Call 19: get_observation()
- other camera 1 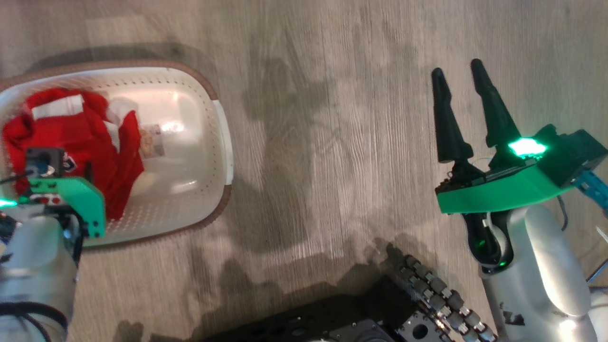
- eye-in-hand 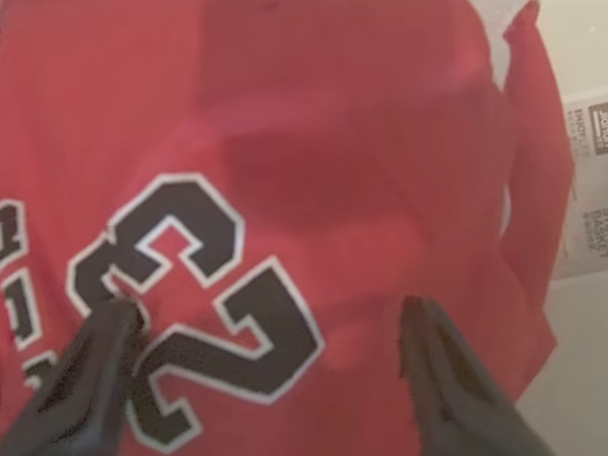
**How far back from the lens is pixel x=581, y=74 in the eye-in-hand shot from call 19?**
Around 22.5 centimeters

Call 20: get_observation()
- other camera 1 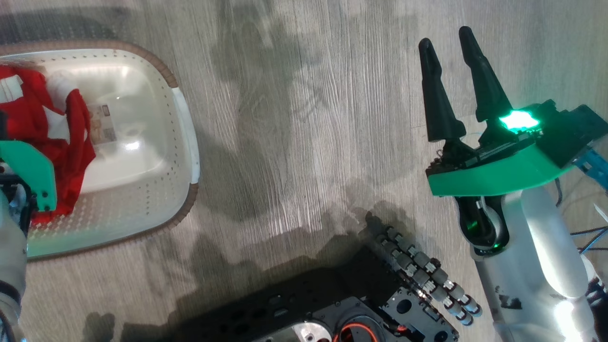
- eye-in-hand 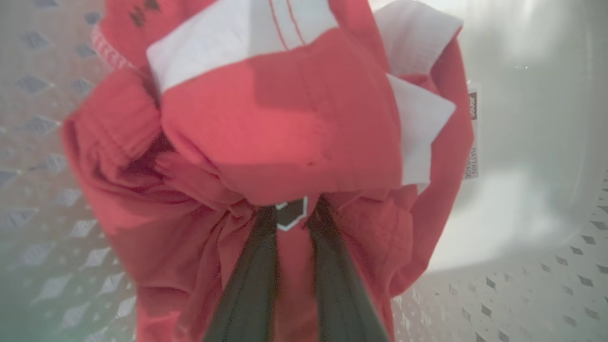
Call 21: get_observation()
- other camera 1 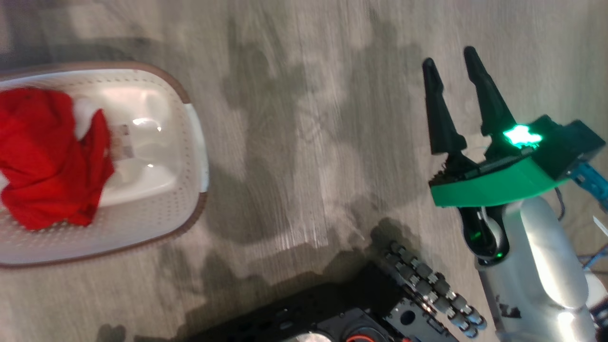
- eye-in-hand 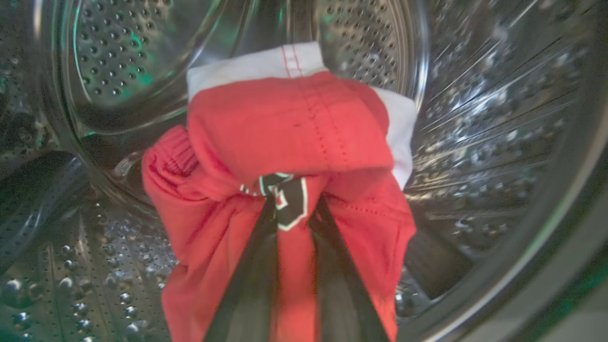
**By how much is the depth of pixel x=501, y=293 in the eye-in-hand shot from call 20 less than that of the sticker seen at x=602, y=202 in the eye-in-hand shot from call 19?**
7.5 centimeters

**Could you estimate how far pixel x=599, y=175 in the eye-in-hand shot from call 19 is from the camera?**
Around 22.8 centimeters

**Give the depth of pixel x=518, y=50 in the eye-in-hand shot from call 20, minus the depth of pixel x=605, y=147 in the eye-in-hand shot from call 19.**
-9.8 centimeters

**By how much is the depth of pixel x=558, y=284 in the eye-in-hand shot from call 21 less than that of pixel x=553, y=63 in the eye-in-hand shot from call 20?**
2.6 centimeters

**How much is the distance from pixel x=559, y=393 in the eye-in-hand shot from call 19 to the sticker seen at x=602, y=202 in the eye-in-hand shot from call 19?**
Around 6.7 centimeters

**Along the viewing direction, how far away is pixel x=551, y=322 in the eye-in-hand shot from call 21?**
Around 9.4 centimeters

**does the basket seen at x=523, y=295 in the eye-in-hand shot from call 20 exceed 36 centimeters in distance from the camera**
Nope

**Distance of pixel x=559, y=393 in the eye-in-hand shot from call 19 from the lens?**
Around 23.1 centimeters

